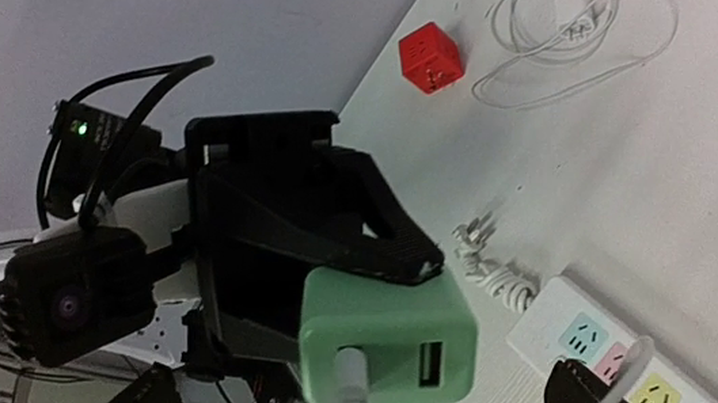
Prompt: Which side edge of the frame is the white power strip farthest from: left or right? Answer in JSON.
Response: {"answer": "left"}

Prompt: Interpolating halfway from the white power strip toward the teal charger plug, is the new point to the left or right of where you started? Answer in JSON.
Response: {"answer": "left"}

